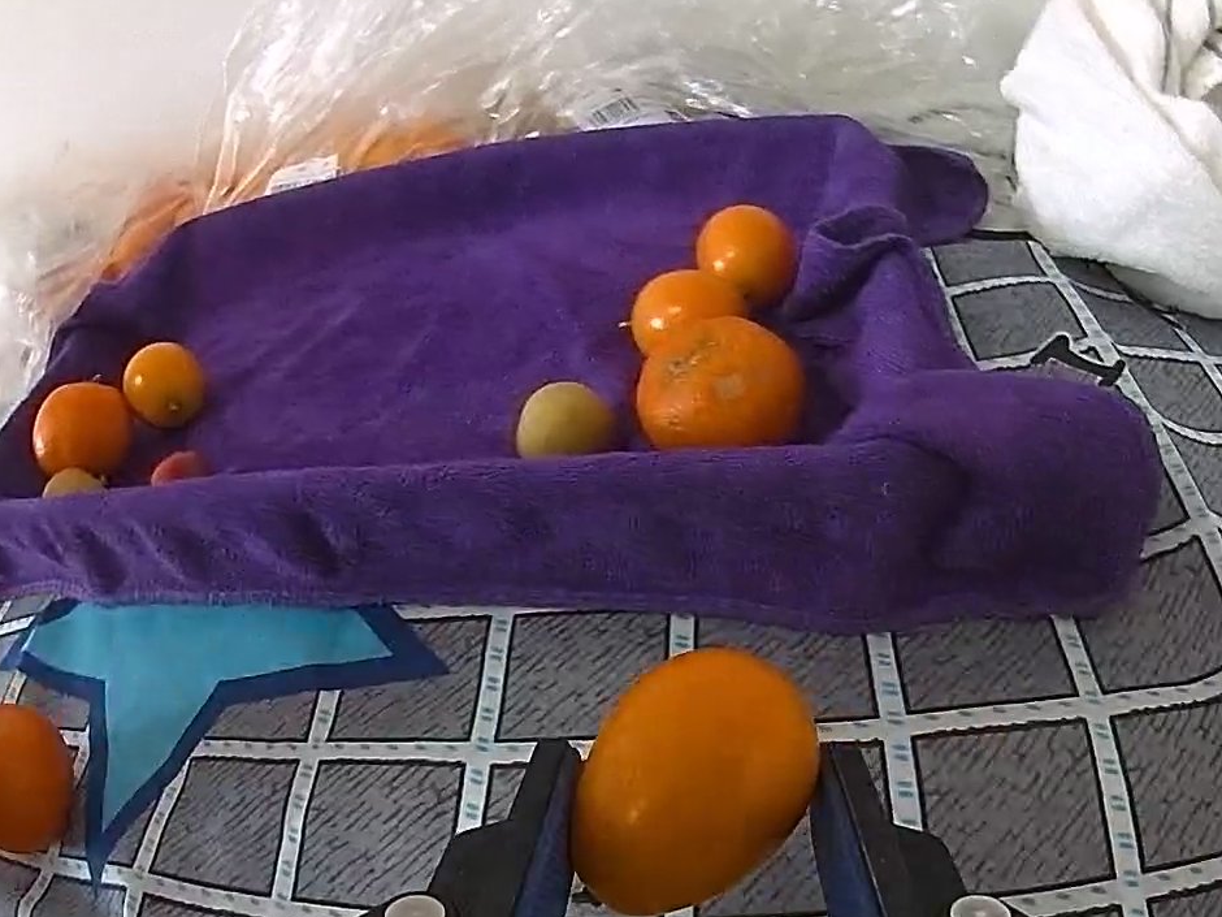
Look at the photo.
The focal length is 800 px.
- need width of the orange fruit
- It measures about 4.1 cm.
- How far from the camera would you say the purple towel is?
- Roughly 28.4 cm.
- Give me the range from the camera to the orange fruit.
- It's roughly 10.1 cm from the lens.
